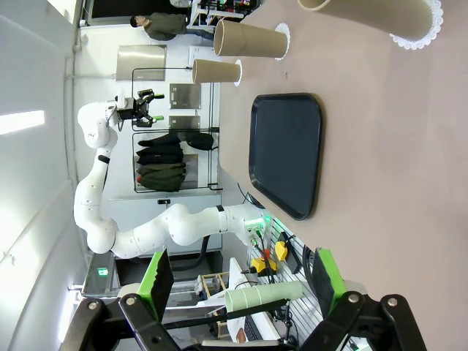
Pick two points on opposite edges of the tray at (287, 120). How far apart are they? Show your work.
Actual size ≈ 26.5 cm
Edges: (282, 208), (287, 94)
Size in pixels = sqrt((287 - 282)^2 + (208 - 94)^2) = 114 px
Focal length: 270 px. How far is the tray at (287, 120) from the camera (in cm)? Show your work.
Distance from the camera = focal length * actual size / size in pixels = 270 * 26.5 / 114 = 62.8 cm
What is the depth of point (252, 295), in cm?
77.6
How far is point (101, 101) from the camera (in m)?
3.76
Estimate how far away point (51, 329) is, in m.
2.13
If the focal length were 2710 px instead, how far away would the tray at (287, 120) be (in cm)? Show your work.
Distance from the camera = focal length * actual size / size in pixels = 2710 * 26.5 / 114 = 630.0 cm
